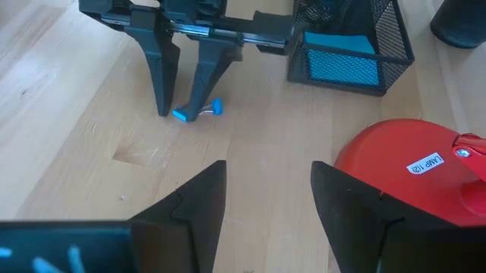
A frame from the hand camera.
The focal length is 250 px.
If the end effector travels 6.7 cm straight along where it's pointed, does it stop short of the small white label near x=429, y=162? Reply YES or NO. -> YES
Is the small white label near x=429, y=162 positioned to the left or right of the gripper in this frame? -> right
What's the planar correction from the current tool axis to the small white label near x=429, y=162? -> right 14.2 cm, then down 3.5 cm
